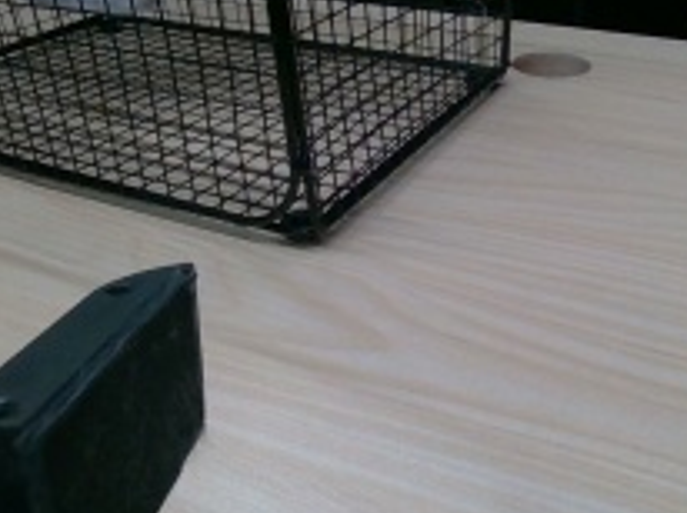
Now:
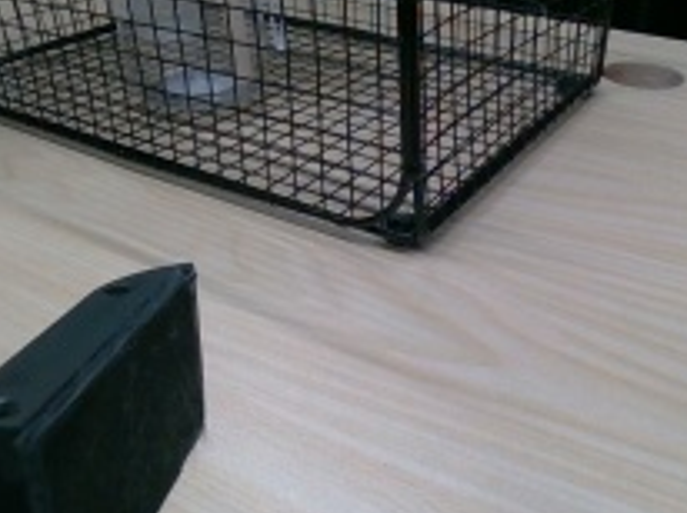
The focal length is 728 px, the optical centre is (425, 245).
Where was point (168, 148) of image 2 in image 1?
[70, 160]
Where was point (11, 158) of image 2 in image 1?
out of view
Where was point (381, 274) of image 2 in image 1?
[278, 270]
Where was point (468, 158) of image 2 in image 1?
[363, 151]
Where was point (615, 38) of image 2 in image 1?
[519, 30]
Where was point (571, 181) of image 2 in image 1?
[473, 170]
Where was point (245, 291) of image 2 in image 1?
hidden
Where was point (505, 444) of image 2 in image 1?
[388, 424]
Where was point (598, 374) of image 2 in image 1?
[484, 352]
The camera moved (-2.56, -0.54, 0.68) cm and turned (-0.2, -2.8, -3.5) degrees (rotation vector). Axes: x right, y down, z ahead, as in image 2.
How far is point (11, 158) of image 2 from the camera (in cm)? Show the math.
In image 1: out of view, so can't triangulate
Depth ≈ 34.1 cm
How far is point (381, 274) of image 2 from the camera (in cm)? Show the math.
In image 1: (278, 270)
Lens distortion: small
Corrected for the turn = (278, 270) rotated by (0.2, 2.8, 3.5) degrees = (314, 259)
Shift in x = 314 − 381 = -67 px
Pixels from centre = 314 − 425 = -111 px
Depth = (focal length × move right − pixels from centre × move ahead) ÷ shift = (728 × (-2.56) − (-111) × 0.68) ÷ (-67) = (-1863.68 − (-75.48)) ÷ (-67) = -1788.2 ÷ (-67) = 26.7 cm
